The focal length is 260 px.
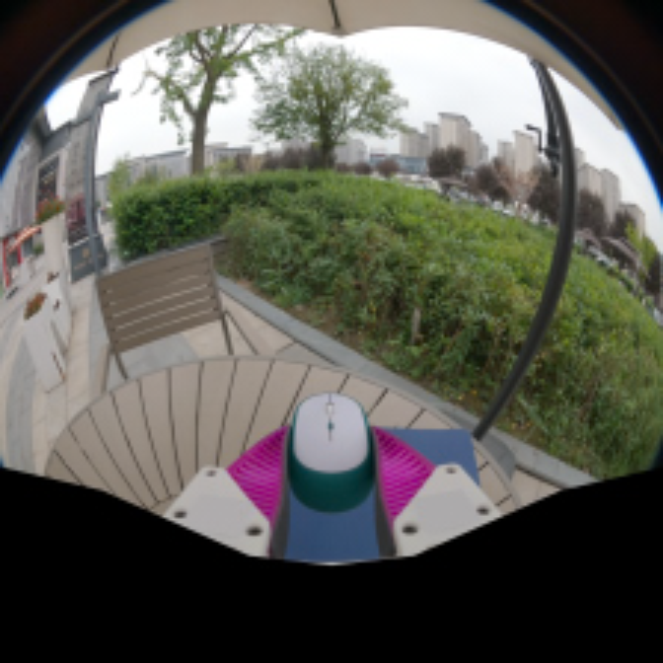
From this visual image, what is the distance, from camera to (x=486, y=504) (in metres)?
0.06

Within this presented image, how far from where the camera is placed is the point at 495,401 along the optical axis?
0.67m

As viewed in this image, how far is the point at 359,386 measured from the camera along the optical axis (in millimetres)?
419

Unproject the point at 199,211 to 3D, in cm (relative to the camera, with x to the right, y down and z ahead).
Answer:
(-161.5, -145.3, 262.1)

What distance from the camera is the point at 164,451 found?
28.0cm

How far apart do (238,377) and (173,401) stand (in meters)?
0.12

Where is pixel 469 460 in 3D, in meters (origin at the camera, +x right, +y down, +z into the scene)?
(0.191, 0.181, 0.290)

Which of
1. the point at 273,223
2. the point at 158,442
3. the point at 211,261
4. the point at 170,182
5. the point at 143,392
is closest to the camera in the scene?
the point at 158,442

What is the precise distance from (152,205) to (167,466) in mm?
3001

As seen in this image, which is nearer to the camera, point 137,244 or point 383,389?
point 383,389

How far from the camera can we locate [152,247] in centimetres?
237.4

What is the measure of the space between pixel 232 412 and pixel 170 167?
16.537 feet

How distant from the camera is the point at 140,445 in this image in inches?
10.83

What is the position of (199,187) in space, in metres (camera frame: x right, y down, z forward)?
(-1.597, -1.723, 2.473)

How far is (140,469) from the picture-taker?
9.58 inches

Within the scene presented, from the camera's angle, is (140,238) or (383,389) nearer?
(383,389)

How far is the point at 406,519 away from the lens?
0.216 feet

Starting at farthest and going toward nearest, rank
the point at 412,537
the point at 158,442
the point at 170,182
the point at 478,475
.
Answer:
1. the point at 170,182
2. the point at 158,442
3. the point at 478,475
4. the point at 412,537

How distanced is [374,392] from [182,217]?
3.12 meters

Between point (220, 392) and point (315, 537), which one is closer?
point (315, 537)

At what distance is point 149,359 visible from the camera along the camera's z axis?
146.7 cm

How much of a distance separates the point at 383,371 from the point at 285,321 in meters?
0.80

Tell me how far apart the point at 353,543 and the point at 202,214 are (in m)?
3.39
